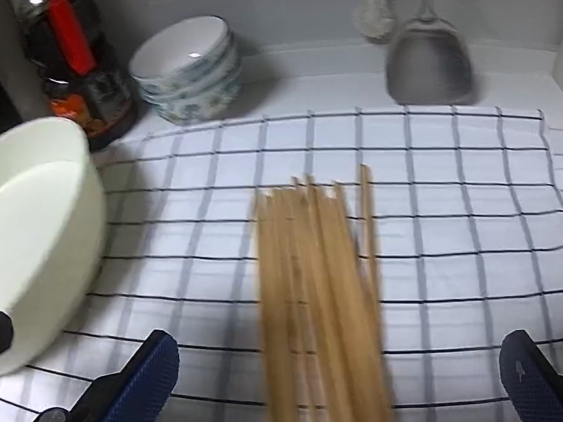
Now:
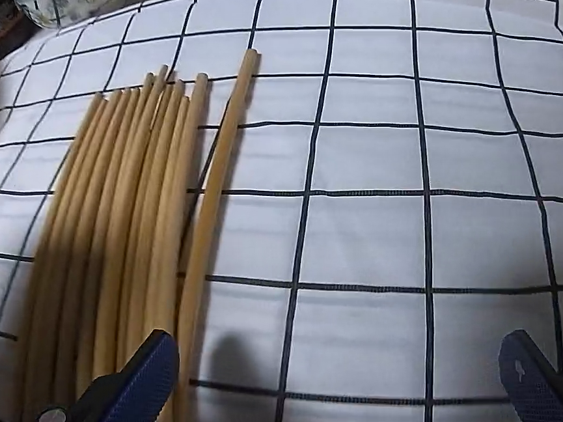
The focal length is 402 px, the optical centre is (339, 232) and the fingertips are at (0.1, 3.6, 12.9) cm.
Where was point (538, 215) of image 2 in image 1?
[532, 260]
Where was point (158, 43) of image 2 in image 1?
[292, 154]
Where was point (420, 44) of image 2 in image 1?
[463, 159]
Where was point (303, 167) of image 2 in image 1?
[414, 242]
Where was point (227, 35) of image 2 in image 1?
[343, 151]
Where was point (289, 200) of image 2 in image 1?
[410, 260]
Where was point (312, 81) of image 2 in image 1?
[405, 188]
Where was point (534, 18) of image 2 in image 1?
[528, 132]
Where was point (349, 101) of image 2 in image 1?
[429, 201]
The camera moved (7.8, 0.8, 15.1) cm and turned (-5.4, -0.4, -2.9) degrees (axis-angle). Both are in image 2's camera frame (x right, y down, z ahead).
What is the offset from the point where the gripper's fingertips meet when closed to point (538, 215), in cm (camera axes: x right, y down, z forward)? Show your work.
Match in image 1: (532, 260)
Lens distortion: too large to triangulate
Depth by eye ≈ 14.5 cm
Right of the camera ≈ 7.9 cm
Down from the camera ≈ -0.7 cm
From the fingertips = (right, down, depth) − fingertips = (7.9, -0.7, 14.5) − (0.1, 3.6, 12.9) = (7.8, -4.3, 1.6) cm
Between the fingers? no
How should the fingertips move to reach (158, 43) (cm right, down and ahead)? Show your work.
Match in image 1: (292, 154)
Lens distortion: too large to triangulate
Depth by eye ≈ 21.5 cm
Right of the camera ≈ -11.5 cm
Down from the camera ≈ -12.0 cm
From the fingertips = (right, down, depth) − fingertips = (-11.5, -12.0, 21.5) − (0.1, 3.6, 12.9) = (-11.6, -15.6, 8.6) cm
Between the fingers? no
